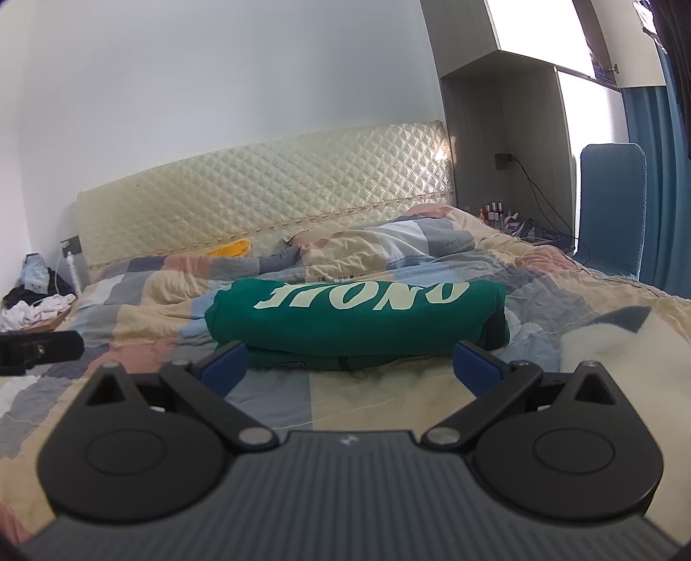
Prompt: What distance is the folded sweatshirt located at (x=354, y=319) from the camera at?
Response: 46.3 cm

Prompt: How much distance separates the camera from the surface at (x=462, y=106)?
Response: 140.1 cm

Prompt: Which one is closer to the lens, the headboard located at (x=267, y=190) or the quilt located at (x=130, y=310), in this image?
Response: the quilt

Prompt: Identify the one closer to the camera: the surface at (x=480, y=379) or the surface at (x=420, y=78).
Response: the surface at (x=480, y=379)

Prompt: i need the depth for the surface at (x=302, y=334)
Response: 48.0 cm

